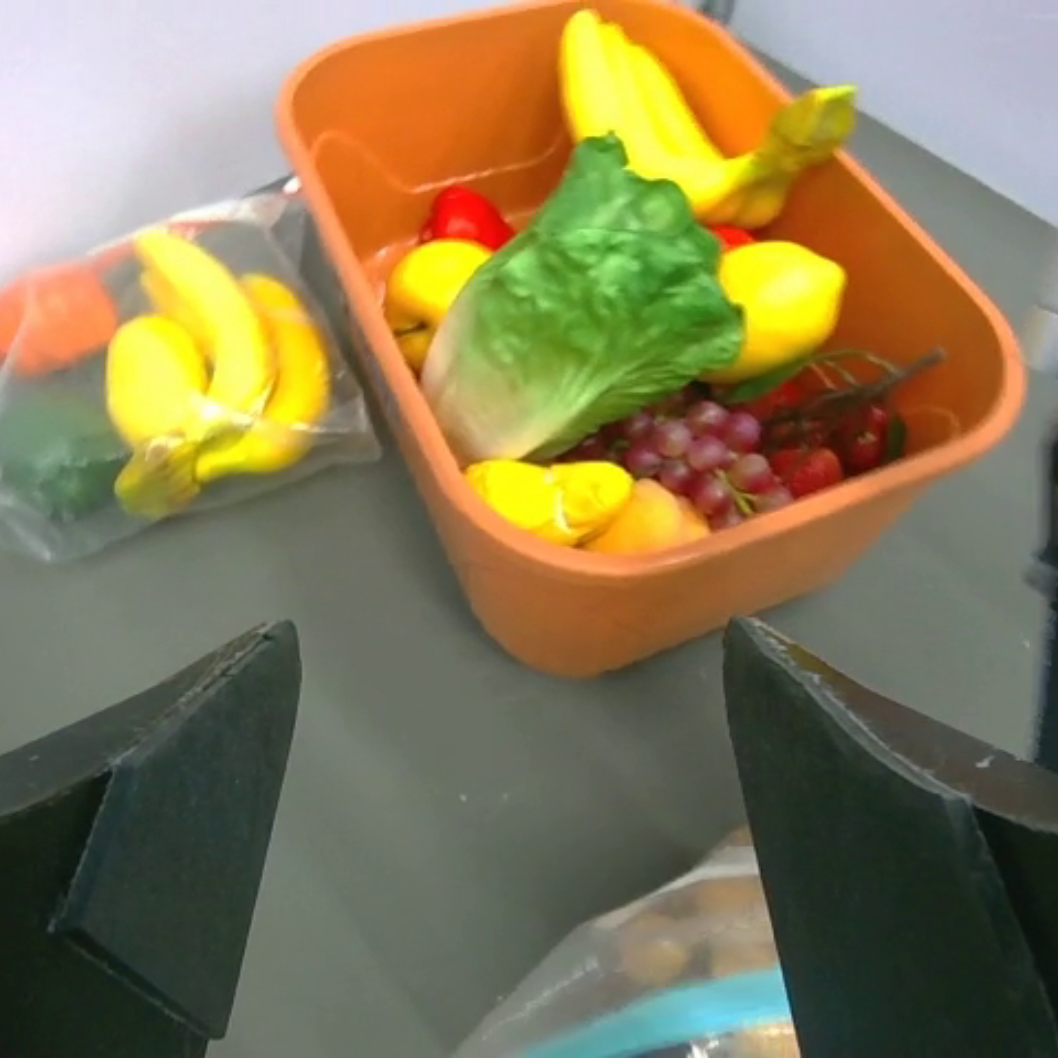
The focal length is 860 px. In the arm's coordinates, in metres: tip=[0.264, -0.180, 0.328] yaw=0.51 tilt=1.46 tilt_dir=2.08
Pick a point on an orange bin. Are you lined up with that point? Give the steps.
Orange bin: pixel (560, 607)
Spot straight below the gripper: (492, 935)
Error right in the picture ≈ 0.025 m
Error up in the picture ≈ 0.113 m
Picture right, in the arm's axes = (cos(yaw), sin(yaw)) = (cos(0.51), sin(0.51)) = (0.873, 0.488)
Picture up, in the arm's axes = (-sin(yaw), cos(yaw)) = (-0.488, 0.873)
Move = error right * picture right + error up * picture up = 0.025 * (0.873, 0.488) + 0.113 * (-0.488, 0.873) = (-0.033, 0.111) m
Goal = tip + move = (0.264, -0.180) + (-0.033, 0.111) = (0.231, -0.069) m
Length of the move = sqrt((-0.033)^2 + 0.111^2) = 0.116 m
Lined up (within 0.02 m)? 0.116 >= 0.02, so no
